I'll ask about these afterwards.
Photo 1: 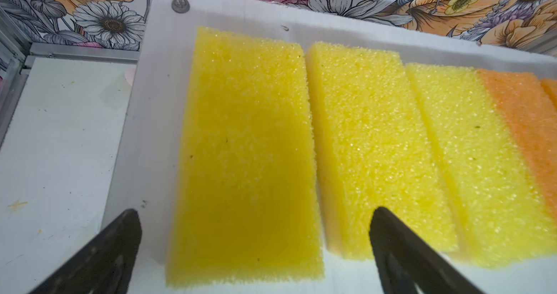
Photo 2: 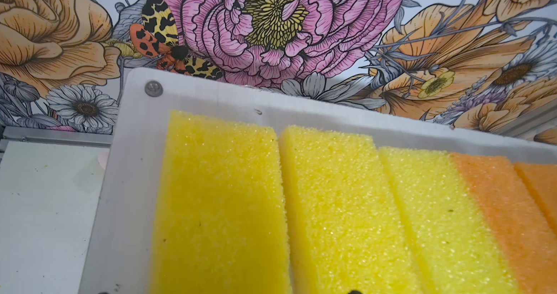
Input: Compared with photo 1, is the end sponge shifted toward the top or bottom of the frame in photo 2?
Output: bottom
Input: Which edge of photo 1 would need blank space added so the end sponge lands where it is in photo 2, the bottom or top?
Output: top
